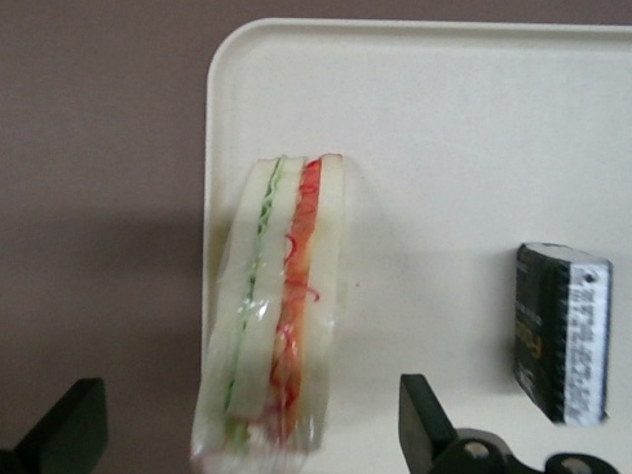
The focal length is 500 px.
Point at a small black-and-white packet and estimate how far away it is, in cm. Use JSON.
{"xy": [564, 332], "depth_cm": 21.9}
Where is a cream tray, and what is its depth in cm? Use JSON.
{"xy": [486, 122], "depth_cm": 26.2}
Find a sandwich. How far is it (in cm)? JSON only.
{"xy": [279, 315], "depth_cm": 20.3}
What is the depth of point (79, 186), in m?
0.28
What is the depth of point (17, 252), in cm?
28.9
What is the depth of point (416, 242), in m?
0.27
